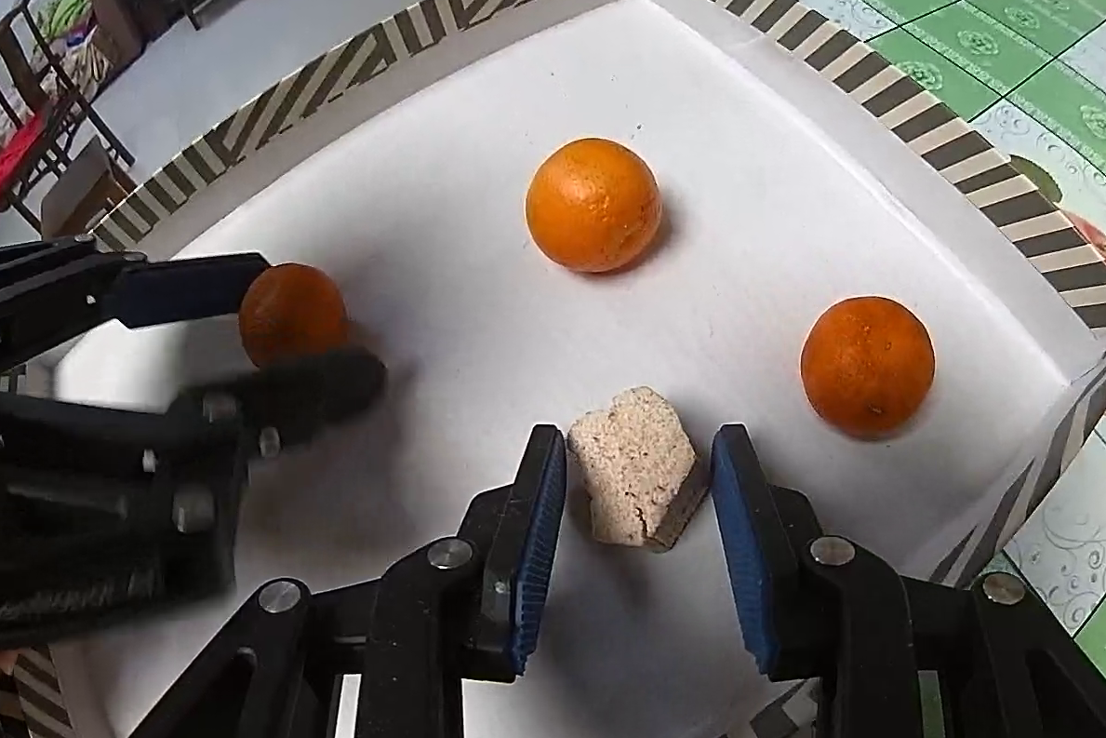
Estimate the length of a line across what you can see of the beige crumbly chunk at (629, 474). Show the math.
True size ≈ 2.4 cm
Edge pixels: (583, 488), (699, 455)
Size in pixels = √((699 - 583)² + (488 - 455)²) = 121 px
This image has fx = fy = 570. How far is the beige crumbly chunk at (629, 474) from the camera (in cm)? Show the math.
Depth = focal length · true size / size in pixels = 570 · 2.4 / 121 = 11.3 cm
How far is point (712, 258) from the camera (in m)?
0.153
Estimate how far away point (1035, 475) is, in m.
0.093
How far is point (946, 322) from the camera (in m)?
0.137
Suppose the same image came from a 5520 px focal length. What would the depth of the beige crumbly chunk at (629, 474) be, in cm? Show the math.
Depth = focal length · true size / size in pixels = 5520 · 2.4 / 121 = 109.5 cm
